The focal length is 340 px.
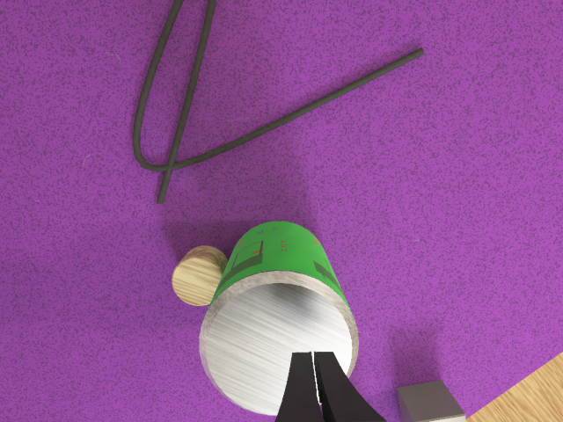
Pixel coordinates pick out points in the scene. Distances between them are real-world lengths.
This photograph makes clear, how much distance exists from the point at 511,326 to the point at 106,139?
34.5 centimetres

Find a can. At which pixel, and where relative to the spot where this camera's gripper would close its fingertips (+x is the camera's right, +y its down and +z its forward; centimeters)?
(274, 316), offset (-1.6, -1.4, 0.9)

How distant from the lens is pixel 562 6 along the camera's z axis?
0.226 metres

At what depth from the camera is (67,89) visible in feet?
0.765

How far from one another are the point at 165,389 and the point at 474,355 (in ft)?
0.841

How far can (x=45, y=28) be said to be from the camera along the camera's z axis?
8.89 inches

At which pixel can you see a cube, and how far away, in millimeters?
[428,403], 257 millimeters

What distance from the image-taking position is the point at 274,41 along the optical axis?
22.9 centimetres

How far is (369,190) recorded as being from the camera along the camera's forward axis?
24.9 centimetres

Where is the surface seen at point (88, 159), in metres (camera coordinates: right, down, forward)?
(-0.140, -0.037, 0.242)

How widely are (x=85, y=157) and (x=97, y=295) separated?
0.350 ft

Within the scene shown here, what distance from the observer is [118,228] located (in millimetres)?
252

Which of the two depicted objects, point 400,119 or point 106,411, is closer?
point 400,119

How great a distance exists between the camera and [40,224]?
9.89 inches

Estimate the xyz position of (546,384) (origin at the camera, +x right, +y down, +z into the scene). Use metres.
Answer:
(1.064, 0.697, 1.344)

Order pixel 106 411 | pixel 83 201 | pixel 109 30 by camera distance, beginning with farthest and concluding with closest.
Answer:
pixel 106 411
pixel 83 201
pixel 109 30

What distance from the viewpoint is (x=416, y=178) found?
0.247 meters

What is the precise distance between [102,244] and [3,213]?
7.5cm

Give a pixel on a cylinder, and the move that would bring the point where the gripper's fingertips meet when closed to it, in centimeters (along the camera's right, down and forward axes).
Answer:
[199,275], offset (-7.0, -1.6, 9.3)

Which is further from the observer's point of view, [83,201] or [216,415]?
[216,415]
